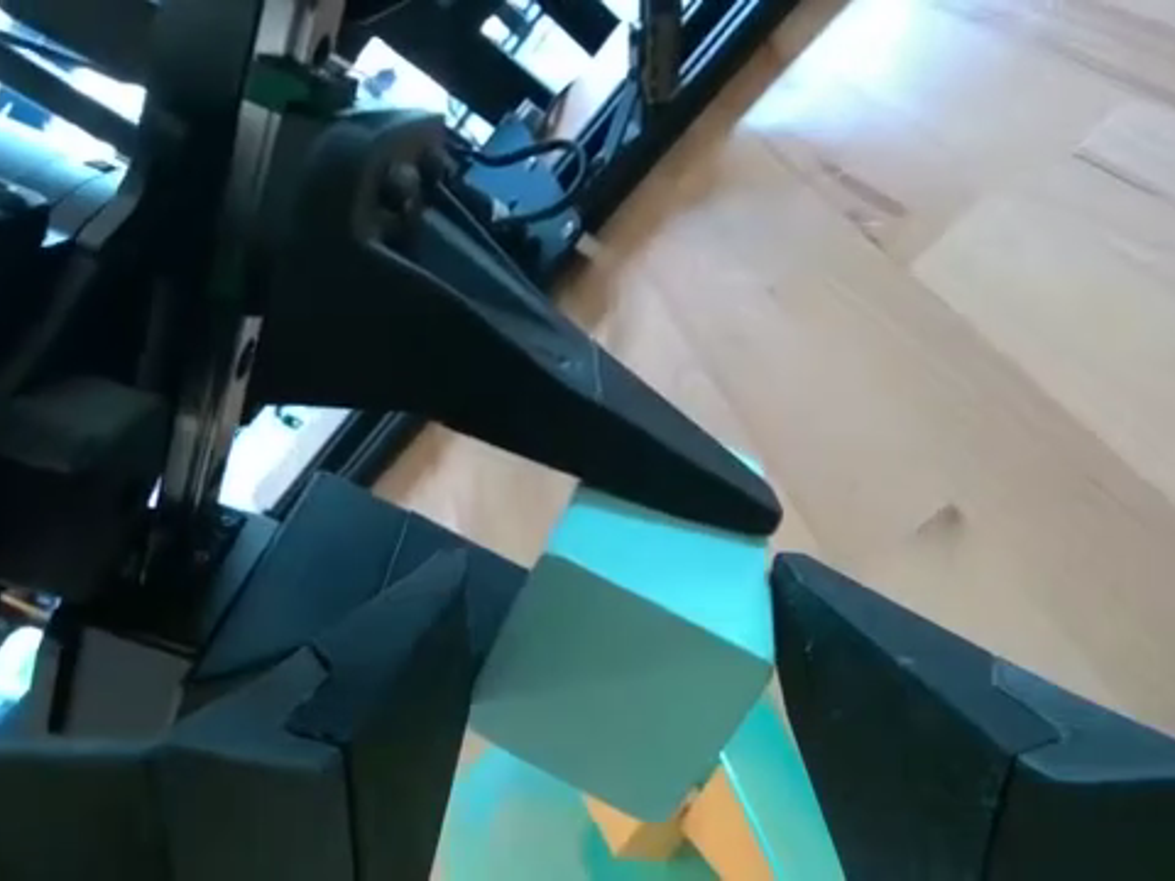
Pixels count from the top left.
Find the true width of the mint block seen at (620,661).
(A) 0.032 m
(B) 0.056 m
A
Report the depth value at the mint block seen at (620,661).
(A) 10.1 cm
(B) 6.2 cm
A
